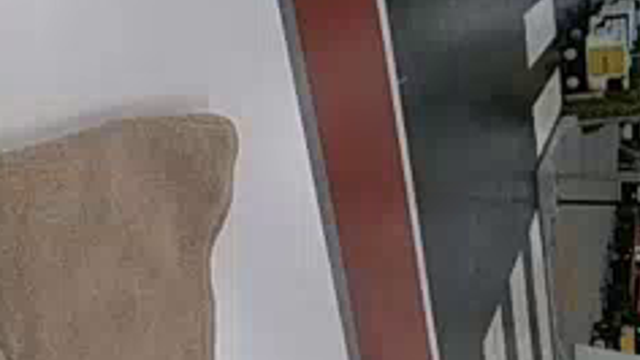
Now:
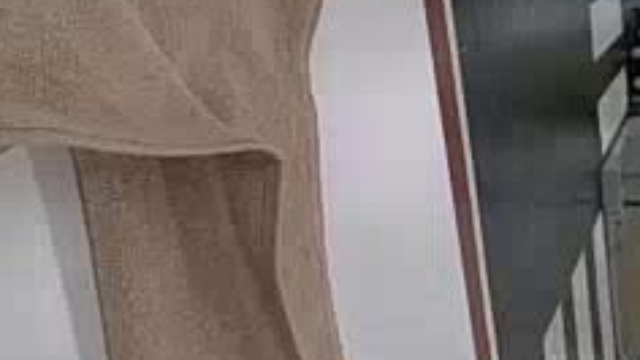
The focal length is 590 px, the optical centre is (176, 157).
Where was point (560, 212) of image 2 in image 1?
[498, 218]
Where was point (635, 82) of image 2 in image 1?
[568, 82]
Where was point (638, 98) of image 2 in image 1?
[571, 97]
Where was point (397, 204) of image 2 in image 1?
out of view
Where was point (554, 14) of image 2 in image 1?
[489, 22]
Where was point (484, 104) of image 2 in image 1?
[423, 128]
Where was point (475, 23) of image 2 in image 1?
[414, 51]
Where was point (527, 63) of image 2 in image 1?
[465, 81]
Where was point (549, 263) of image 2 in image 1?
[488, 269]
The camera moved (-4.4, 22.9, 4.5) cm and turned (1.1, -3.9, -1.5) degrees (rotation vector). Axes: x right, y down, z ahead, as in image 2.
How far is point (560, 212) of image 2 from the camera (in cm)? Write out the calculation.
Same point in image 1: (498, 218)
Lens distortion: small
Without the rotation = (498, 218) rotated by (-1.1, 3.9, 1.5) degrees = (551, 242)
Parallax in y = 242 − 212 = 30 px
Pixels from centre = 242 − 157 = 85 px
Depth = (focal length × move down − pixels from centre × move ahead) ÷ parallax = (590 × 22.9 − 85 × 4.5) ÷ 30 = (13511 − 382.5) ÷ 30 = 13128.5 ÷ 30 = 437.6 cm
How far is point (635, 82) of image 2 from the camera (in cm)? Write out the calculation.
Same point in image 1: (568, 82)
Lens distortion: too large to triangulate
Estimated depth ≈ 711.8 cm
